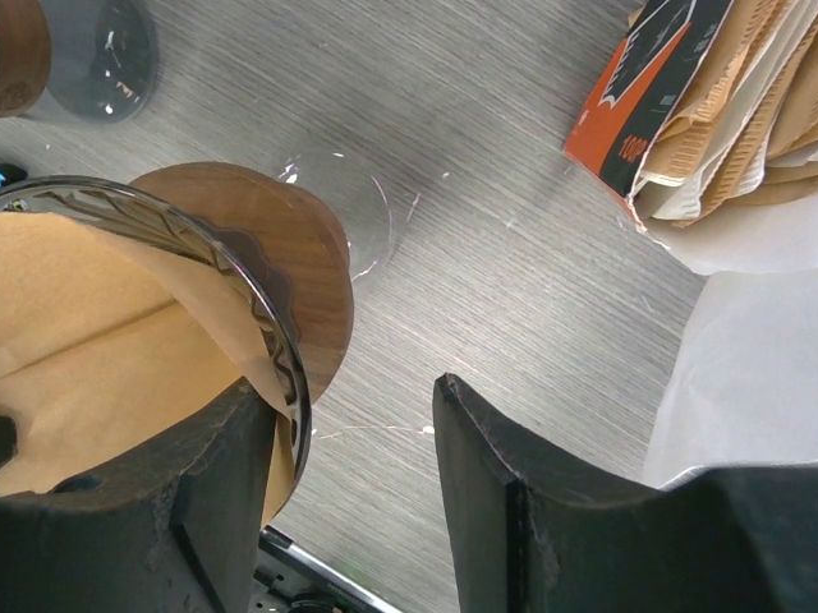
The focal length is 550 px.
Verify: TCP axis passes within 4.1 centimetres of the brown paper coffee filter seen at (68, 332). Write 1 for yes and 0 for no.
0
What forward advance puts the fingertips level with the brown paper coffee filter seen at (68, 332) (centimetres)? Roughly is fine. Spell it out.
One centimetre.
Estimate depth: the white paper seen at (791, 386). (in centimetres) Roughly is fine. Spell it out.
Twelve centimetres.
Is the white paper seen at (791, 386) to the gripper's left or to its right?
Right.
